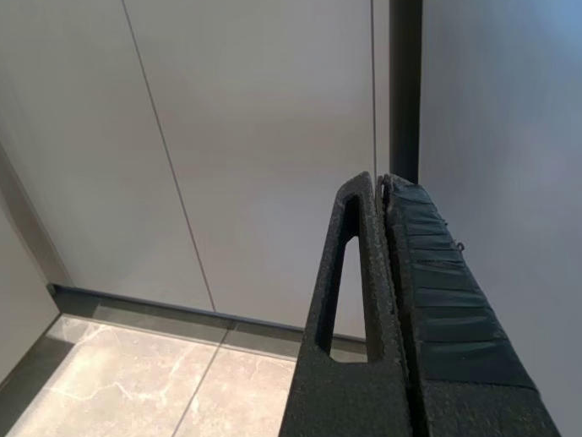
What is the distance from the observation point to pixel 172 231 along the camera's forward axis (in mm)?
903

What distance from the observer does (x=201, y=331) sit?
1096 mm

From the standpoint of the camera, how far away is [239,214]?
825mm

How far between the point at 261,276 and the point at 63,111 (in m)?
0.387

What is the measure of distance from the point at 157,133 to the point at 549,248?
53.5cm

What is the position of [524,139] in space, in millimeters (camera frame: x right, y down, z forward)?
(229, -78, 517)

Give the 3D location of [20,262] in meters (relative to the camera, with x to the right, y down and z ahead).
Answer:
(-0.462, 0.075, 0.964)

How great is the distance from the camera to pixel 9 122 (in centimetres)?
86.2

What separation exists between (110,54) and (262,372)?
0.595 meters

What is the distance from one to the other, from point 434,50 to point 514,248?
251mm

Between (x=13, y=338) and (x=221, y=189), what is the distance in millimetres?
478

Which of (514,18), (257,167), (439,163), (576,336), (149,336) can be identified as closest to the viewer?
(514,18)

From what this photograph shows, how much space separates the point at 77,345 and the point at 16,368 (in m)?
0.114

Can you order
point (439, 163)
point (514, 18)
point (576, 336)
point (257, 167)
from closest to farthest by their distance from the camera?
point (514, 18), point (439, 163), point (576, 336), point (257, 167)

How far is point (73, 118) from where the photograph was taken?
81.3cm

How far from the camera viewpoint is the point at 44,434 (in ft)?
3.208

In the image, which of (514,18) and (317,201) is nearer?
(514,18)

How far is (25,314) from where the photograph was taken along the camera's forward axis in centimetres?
98.5

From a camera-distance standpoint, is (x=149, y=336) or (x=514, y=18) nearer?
(x=514, y=18)

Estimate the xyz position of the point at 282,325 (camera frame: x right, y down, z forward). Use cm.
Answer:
(-1.6, 18.8, 97.2)

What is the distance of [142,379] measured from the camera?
3.387ft

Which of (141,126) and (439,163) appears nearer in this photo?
(439,163)

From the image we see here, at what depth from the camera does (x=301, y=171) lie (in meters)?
0.733
